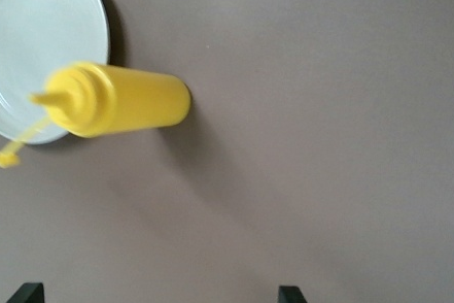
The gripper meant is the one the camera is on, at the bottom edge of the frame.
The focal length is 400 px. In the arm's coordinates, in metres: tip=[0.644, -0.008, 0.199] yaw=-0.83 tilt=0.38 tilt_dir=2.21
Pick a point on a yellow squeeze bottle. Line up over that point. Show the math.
Yellow squeeze bottle: pixel (93, 100)
Where the gripper would land: (259, 201)
Error right in the image ≈ -0.072 m
Error up in the image ≈ 0.083 m
Image right, in the arm's axes = (cos(yaw), sin(yaw)) = (cos(-0.83), sin(-0.83)) = (0.675, -0.738)
Image up, in the arm's axes = (-sin(yaw), cos(yaw)) = (0.738, 0.675)
Move = error right × image right + error up × image up = -0.072 × (0.675, -0.738) + 0.083 × (0.738, 0.675) = (0.013, 0.109) m
New position = tip + move = (0.644, -0.008) + (0.013, 0.109) = (0.657, 0.101) m
Distance to move = √(0.013² + 0.109²) = 0.110 m
Lined up to begin with (within 0.02 m)? 0.110 ≥ 0.02, so no
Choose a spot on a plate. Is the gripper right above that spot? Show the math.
Plate: pixel (31, 19)
Where the gripper would land: (259, 201)
Error right in the image ≈ -0.244 m
Error up in the image ≈ 0.178 m
Image right, in the arm's axes = (cos(yaw), sin(yaw)) = (cos(-0.83), sin(-0.83)) = (0.675, -0.738)
Image up, in the arm's axes = (-sin(yaw), cos(yaw)) = (0.738, 0.675)
Move = error right × image right + error up × image up = -0.244 × (0.675, -0.738) + 0.178 × (0.738, 0.675) = (-0.033, 0.300) m
New position = tip + move = (0.644, -0.008) + (-0.033, 0.300) = (0.611, 0.292) m
Distance to move = √((-0.033)² + 0.300²) = 0.302 m
Lined up (within 0.02 m)? 0.302 ≥ 0.02, so no
